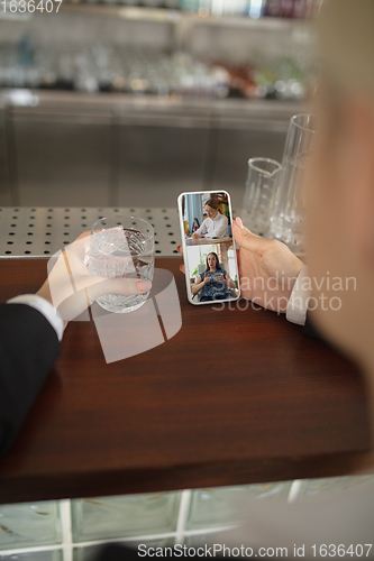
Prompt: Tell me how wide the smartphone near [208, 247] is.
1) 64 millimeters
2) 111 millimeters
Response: 1)

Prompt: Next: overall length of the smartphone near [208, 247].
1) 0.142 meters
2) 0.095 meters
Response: 1)

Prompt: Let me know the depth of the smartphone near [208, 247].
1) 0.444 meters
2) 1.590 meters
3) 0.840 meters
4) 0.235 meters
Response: 3)

